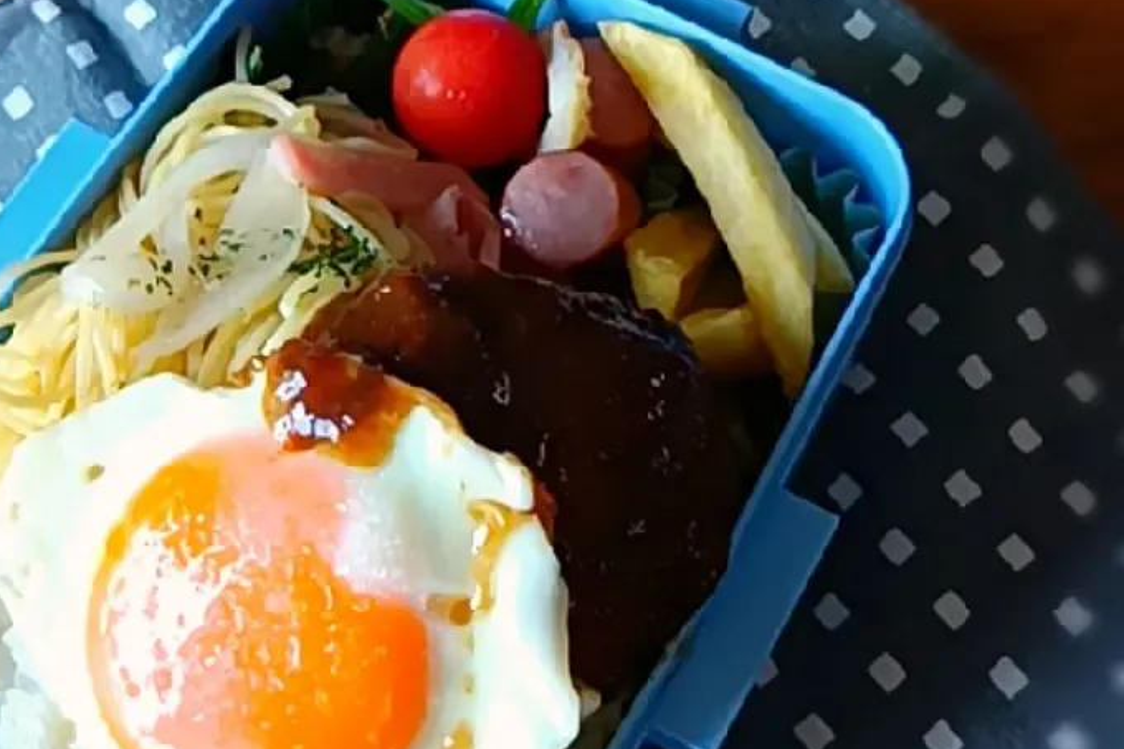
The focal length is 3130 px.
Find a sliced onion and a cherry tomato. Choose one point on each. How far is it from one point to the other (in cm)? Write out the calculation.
Sliced onion: at (252, 262), depth ≈ 48.3 cm
Cherry tomato: at (471, 88), depth ≈ 49.3 cm
Difference in the image plane ≈ 4.4 cm
Depth difference = 49.3 − 48.3 = 1.0 cm
Distance = √(difference in the image plane² + depth difference²) = √(4.4² + 1.0²) = 4.5 cm
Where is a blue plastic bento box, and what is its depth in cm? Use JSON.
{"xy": [670, 695], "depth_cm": 46.8}
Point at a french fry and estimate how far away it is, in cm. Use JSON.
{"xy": [736, 189], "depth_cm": 47.6}
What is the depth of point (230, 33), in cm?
51.3
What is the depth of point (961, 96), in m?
0.539
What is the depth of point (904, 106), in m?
0.540
